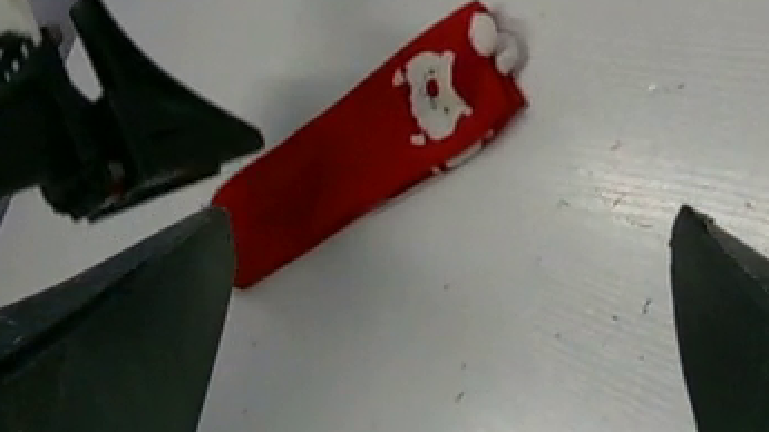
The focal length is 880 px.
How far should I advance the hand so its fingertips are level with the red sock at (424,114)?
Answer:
Estimated 23.7 centimeters.
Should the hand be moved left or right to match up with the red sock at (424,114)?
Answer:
I'm going with left.
